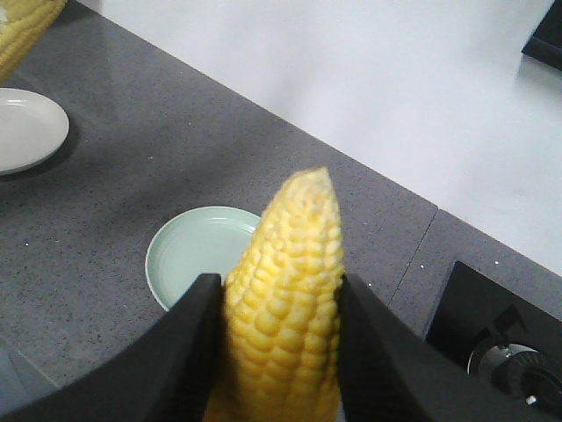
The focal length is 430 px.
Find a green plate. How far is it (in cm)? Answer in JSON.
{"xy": [205, 239], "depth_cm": 61.3}
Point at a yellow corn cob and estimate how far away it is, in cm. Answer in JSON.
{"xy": [277, 371], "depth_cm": 10.6}
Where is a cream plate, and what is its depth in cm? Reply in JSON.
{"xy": [33, 122], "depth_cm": 69.5}
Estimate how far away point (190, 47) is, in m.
0.91
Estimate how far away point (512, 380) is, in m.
0.53
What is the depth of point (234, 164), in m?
0.75
